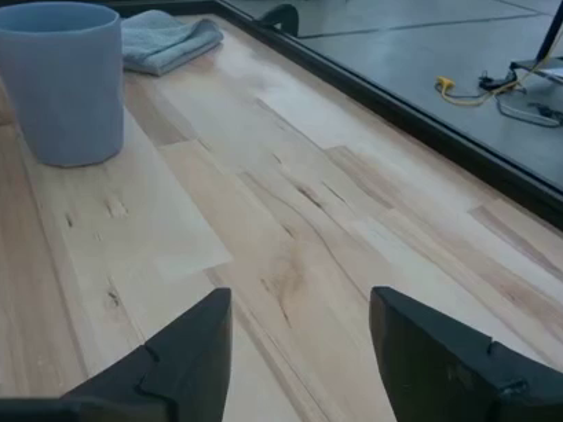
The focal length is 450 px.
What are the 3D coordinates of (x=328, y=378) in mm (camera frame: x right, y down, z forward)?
(22, 81, 213)

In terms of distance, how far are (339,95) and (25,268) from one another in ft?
1.18

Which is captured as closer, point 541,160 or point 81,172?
point 81,172

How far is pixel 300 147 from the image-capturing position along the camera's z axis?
15.44 inches

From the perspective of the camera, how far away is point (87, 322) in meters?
0.22

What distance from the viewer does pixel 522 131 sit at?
2516mm

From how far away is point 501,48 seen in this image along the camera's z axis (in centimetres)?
359.4

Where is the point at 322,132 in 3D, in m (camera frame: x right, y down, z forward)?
(0.038, -0.073, 0.420)

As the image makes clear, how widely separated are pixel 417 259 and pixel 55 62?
26.5cm

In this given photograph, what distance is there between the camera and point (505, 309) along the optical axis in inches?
10.29

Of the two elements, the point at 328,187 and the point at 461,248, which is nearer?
the point at 461,248

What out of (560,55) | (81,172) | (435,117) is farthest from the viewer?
(560,55)

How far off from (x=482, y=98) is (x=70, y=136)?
2.95 meters

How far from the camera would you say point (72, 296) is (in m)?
0.24

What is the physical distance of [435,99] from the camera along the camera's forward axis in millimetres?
2712

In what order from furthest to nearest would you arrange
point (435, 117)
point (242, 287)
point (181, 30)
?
point (181, 30), point (435, 117), point (242, 287)

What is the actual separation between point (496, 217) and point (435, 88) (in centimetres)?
273.6

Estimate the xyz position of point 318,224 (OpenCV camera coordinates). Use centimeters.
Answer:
(2.5, 1.0, 30.8)

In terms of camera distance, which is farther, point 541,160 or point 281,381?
point 541,160

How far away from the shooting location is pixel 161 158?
1.168ft

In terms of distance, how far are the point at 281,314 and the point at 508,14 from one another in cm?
504.3

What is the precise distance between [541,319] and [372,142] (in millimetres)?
210

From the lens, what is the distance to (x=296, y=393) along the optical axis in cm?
20.5
